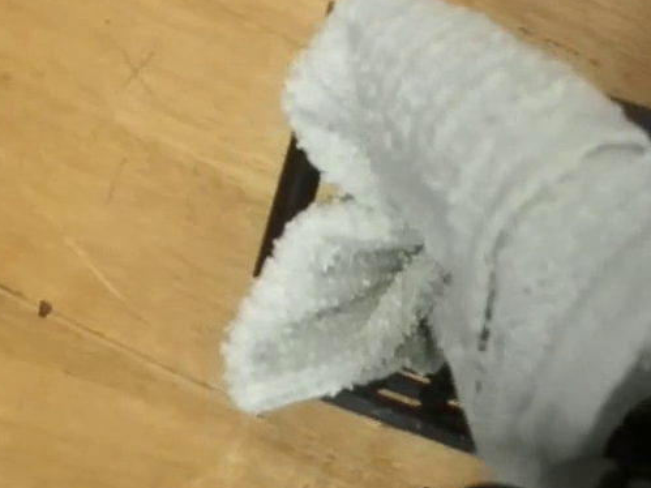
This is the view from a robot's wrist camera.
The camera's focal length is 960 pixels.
the surface at (234,68) or the surface at (299,261) nearer to camera
A. the surface at (299,261) B. the surface at (234,68)
A

Find the depth of the surface at (155,122).
A. 34.3 cm B. 55.5 cm
A

What's the 3D distance the surface at (155,122) to the surface at (111,59)?
A. 5.4 cm B. 2.5 cm C. 11.8 cm D. 25.7 cm
B

Distance of the surface at (110,158) from the lens?
A. 55.6 cm B. 34.8 cm
B

Estimate how far from the lens the surface at (111,59) is.
A. 16.9 cm B. 34.3 cm
B

